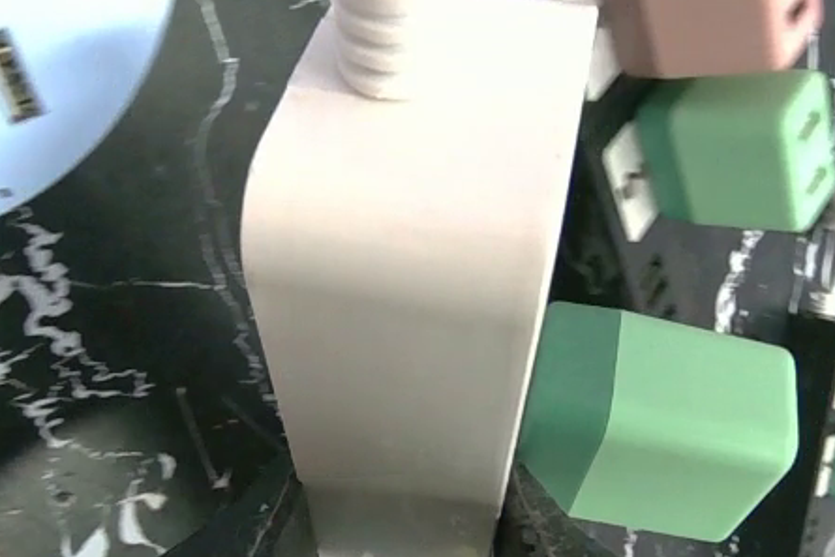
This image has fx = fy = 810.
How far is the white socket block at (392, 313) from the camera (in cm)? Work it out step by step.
Actual span ~ 3.0 cm
Edges: (249, 286), (534, 340)
Span in pixels = sqrt((534 - 249)**2 + (340 - 286)**2) = 290 px
Distance = focal length * actual span / span in pixels = 810 * 3.0 / 290 = 8.4 cm
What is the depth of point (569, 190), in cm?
23.8
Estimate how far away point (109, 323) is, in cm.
16.6
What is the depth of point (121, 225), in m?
0.164
